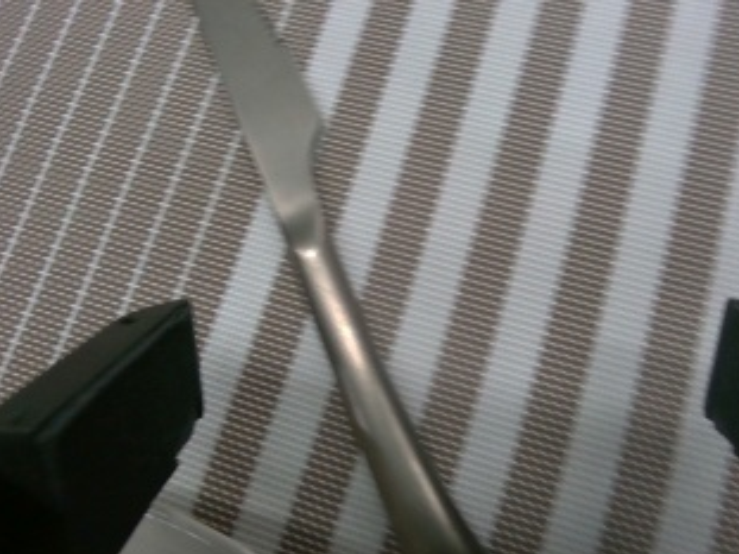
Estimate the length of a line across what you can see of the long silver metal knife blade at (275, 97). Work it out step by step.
Actual span ≈ 2.0 cm
Endpoints: (237, 114), (305, 86)
Apparent span = sqrt((305 - 237)^2 + (114 - 86)^2) = 74 px
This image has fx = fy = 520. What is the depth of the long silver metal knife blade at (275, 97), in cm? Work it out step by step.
Depth = focal length * actual span / apparent span = 520 * 2.0 / 74 = 14.1 cm
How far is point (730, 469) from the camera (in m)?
0.112
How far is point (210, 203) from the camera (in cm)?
13.5
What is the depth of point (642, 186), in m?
0.126
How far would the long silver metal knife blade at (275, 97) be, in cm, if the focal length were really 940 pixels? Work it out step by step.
Depth = focal length * actual span / apparent span = 940 * 2.0 / 74 = 25.4 cm
